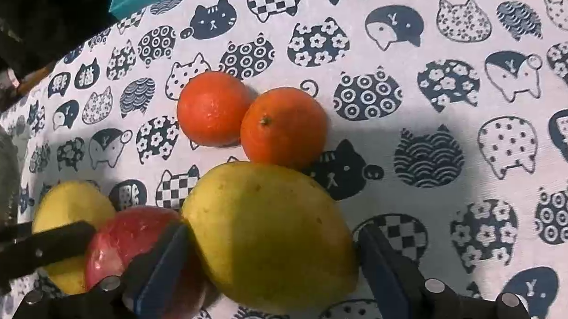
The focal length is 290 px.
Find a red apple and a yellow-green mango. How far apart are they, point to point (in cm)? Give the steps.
Red apple: pixel (121, 234), depth: about 11.8 cm
Yellow-green mango: pixel (269, 235), depth: about 10.1 cm
Gap across the image: about 7.1 cm
Depth gap = 11.8 - 10.1 = 1.7 cm
Total distance = sqrt(gap across the image^2 + depth gap^2) = sqrt(7.1^2 + 1.7^2) = 7.3 cm
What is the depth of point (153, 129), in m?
0.20
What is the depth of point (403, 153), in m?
0.14
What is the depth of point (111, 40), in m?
0.24
